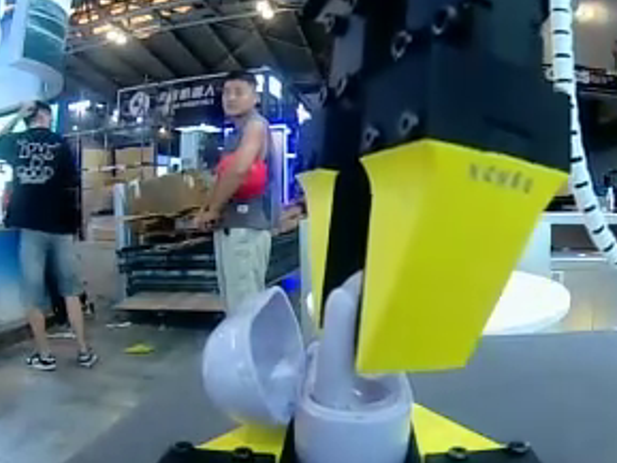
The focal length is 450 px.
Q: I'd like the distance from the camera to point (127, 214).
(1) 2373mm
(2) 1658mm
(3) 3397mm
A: 3
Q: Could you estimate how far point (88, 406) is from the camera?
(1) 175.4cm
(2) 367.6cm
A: 1
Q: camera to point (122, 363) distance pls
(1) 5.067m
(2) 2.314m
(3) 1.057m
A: 2
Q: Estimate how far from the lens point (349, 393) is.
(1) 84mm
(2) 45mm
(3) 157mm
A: 1
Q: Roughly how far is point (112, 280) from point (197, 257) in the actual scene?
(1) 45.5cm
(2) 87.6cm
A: 2
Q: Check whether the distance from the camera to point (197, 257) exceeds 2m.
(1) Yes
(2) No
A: 1
